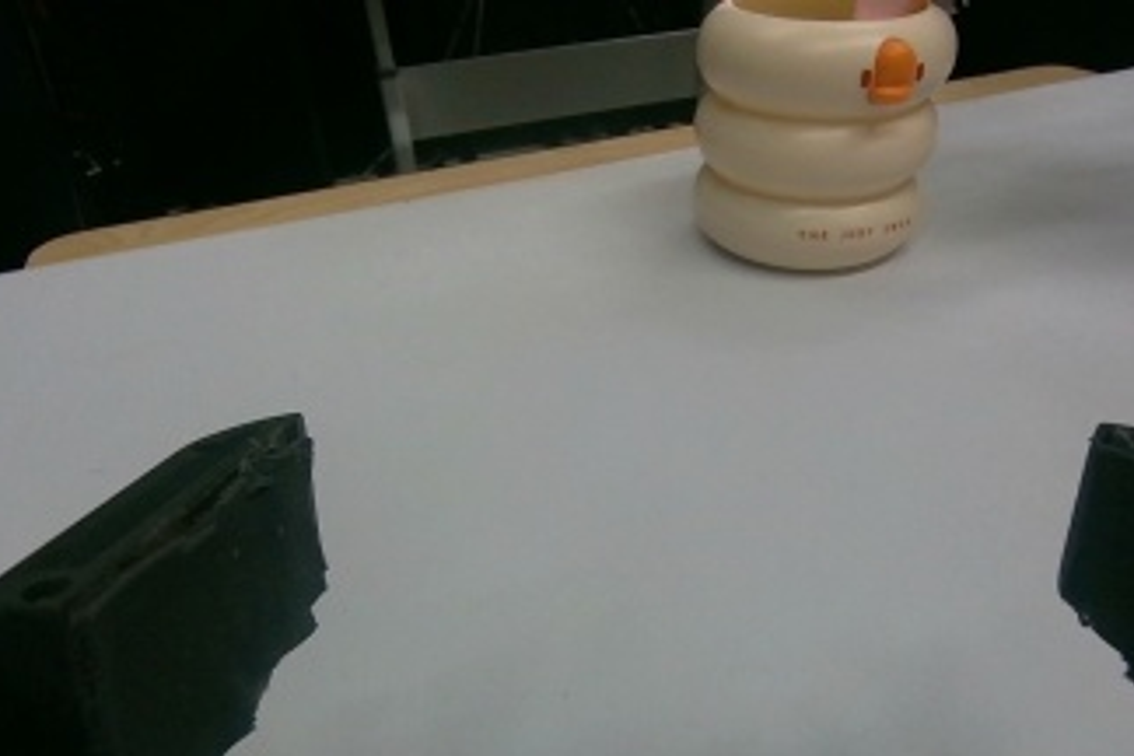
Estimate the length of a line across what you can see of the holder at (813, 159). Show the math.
Real size ~ 9.7 cm
Edges: (698, 136), (936, 136)
Apparent size = 936 - 698 = 238 px
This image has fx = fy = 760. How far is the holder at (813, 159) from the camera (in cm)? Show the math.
Depth = focal length * real size / apparent size = 760 * 9.7 / 238 = 31.0 cm
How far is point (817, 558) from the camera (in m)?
0.205
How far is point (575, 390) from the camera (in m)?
0.269
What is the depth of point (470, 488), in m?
0.230
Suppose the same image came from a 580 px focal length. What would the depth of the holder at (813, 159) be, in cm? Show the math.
Depth = focal length * real size / apparent size = 580 * 9.7 / 238 = 23.6 cm
